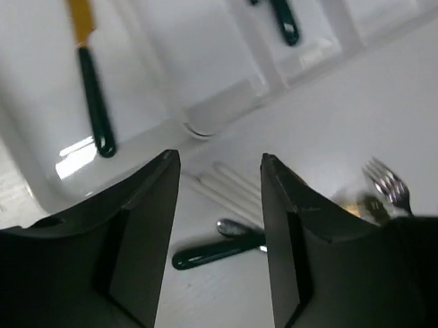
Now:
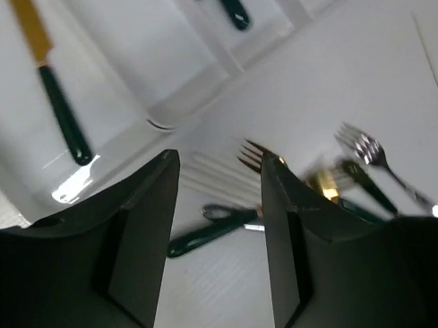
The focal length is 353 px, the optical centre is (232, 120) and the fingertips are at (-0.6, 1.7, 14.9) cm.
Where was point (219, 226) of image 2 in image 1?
[233, 244]
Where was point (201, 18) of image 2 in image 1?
[253, 25]
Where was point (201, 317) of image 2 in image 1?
out of view
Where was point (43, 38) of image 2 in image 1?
[88, 18]
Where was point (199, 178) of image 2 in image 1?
[220, 191]
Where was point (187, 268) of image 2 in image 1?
[193, 282]
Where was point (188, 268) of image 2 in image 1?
[194, 282]
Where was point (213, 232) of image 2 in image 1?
[227, 250]
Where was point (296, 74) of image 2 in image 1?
[336, 100]
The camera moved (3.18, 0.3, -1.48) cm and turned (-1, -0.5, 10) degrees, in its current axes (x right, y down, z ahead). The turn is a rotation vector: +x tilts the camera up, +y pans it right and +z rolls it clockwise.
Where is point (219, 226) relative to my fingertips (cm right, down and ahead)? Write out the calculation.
Same point in image 1: (233, 244)
Lens distortion: small
Corrected for the turn = (233, 244) rotated by (1, 0.5, -10) degrees = (257, 235)
Parallax in x = 257 - 219 = 38 px
Pixels from centre = 257 - 232 = 25 px
Depth = (focal length * move right - pixels from centre * move ahead) / parallax = (353 * 3.18 - 25 * (-1.48)) / 38 = (1122.54 - (-37)) / 38 = 1159.54 / 38 = 30.5 cm
Right of the camera = (x - centre x) * depth / focal length = (219 - 232) * 30.5 / 353 = -1.1 cm
Down from the camera = (y - centre y) * depth / focal length = (226 - 120) * 30.5 / 353 = 9.2 cm
From the fingertips = (right, down, depth) - fingertips = (-1.1, 9.2, 30.5) - (-0.6, 1.7, 14.9) = (-0.5, 7.5, 15.6) cm
Between the fingers? no
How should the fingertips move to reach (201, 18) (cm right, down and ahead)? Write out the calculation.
Same point in image 1: (253, 25)
Lens distortion: small
Corrected for the turn = (253, 25) rotated by (1, 0.5, -10) degrees = (239, 16)
Parallax in x = 239 - 201 = 38 px
Pixels from centre = 239 - 232 = 7 px
Depth = (focal length * move right - pixels from centre * move ahead) / parallax = (353 * 3.18 - 7 * (-1.48)) / 38 = (1122.54 - (-10.36)) / 38 = 1132.9 / 38 = 29.8 cm
Right of the camera = (x - centre x) * depth / focal length = (201 - 232) * 29.8 / 353 = -2.6 cm
Down from the camera = (y - centre y) * depth / focal length = (18 - 120) * 29.8 / 353 = -8.6 cm
From the fingertips = (right, down, depth) - fingertips = (-2.6, -8.6, 29.8) - (-0.6, 1.7, 14.9) = (-2.0, -10.3, 14.9) cm
Between the fingers? no
